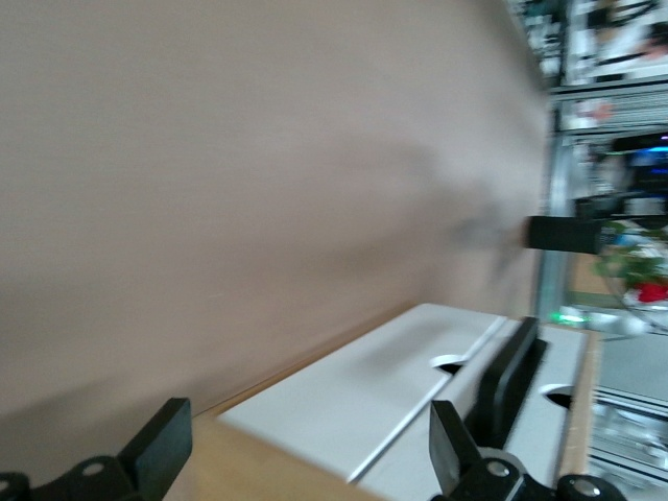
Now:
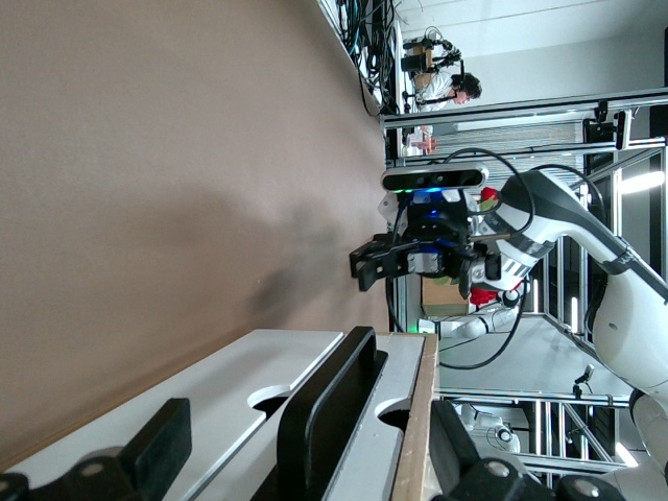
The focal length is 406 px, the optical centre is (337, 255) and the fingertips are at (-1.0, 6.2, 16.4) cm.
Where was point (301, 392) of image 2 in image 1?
[493, 365]
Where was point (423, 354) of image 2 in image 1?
[584, 349]
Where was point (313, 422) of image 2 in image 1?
[505, 389]
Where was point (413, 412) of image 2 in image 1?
[577, 398]
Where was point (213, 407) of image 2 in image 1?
[405, 363]
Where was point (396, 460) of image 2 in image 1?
[561, 431]
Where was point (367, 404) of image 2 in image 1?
[532, 383]
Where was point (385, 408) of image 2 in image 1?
[549, 390]
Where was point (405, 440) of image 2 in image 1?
[569, 418]
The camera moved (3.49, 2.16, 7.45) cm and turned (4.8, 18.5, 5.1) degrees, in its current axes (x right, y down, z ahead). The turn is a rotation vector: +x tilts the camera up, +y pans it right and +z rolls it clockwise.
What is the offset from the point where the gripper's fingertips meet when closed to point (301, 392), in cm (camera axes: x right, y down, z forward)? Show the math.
Match in image 1: (493, 365)
Lens distortion: small
Corrected for the turn = (493, 365) rotated by (-4.8, -18.5, -5.1) degrees = (367, 385)
Parallax in x = 367 - 301 = 66 px
Pixels from centre = 367 - 337 = 30 px
Depth = (focal length * move right - pixels from centre * move ahead) / parallax = (406 * 3.49 - 30 * 7.45) / 66 = (1416.94 - 223.5) / 66 = 1193.44 / 66 = 18.1 cm
Right of the camera = (x - centre x) * depth / focal length = (301 - 337) * 18.1 / 406 = -1.6 cm
Down from the camera = (y - centre y) * depth / focal length = (392 - 255) * 18.1 / 406 = 6.1 cm
From the fingertips = (right, down, depth) - fingertips = (-1.6, 6.1, 18.1) - (-1.0, 6.2, 16.4) = (-0.6, -0.1, 1.7) cm
Between the fingers? no
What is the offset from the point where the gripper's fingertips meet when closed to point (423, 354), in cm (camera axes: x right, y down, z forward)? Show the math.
Match in image 1: (584, 349)
Lens distortion: small, but the parallax is too slight for a reliable depth
Estimated depth: about 33.5 cm
Right of the camera = (x - centre x) * depth / focal length = (423 - 337) * 33.5 / 406 = 7.1 cm
Down from the camera = (y - centre y) * depth / focal length = (354 - 255) * 33.5 / 406 = 8.2 cm
From the fingertips = (right, down, depth) - fingertips = (7.1, 8.2, 33.5) - (-1.0, 6.2, 16.4) = (8.1, 2.0, 17.1) cm
Between the fingers? no
